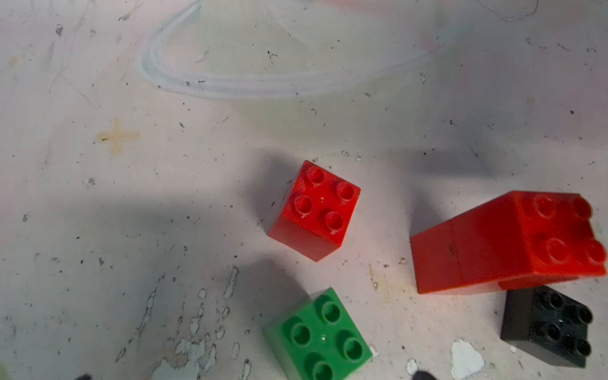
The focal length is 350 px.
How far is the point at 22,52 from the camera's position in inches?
7.88

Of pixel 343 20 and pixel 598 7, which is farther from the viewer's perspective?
pixel 598 7

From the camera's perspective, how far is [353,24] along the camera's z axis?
0.272 m

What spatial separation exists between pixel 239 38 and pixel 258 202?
0.375 ft

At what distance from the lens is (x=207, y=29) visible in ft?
0.784

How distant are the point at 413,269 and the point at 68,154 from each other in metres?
0.213

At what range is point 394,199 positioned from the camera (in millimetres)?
233

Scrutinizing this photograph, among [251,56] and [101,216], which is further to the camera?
[251,56]

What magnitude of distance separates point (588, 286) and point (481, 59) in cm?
16.0

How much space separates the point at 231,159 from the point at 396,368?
0.142m

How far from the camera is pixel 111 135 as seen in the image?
0.651 feet

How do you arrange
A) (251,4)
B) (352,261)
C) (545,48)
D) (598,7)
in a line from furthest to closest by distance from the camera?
(598,7)
(545,48)
(251,4)
(352,261)

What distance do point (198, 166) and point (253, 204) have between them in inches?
1.59

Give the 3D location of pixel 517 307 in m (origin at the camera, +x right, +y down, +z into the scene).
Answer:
(0.117, 0.061, 0.219)

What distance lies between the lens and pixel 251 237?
20.1 cm

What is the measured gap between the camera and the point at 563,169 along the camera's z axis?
0.274 metres

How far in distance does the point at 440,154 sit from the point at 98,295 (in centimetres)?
22.5

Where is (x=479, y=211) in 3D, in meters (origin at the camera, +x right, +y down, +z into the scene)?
(0.078, 0.009, 0.174)

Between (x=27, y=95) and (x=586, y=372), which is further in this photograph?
(x=586, y=372)

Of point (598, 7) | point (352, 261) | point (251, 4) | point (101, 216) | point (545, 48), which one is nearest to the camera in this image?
point (101, 216)

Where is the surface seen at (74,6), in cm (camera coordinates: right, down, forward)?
(-15.9, -11.9, 21.9)

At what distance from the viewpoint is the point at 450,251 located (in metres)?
0.191

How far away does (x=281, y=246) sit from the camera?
0.204m
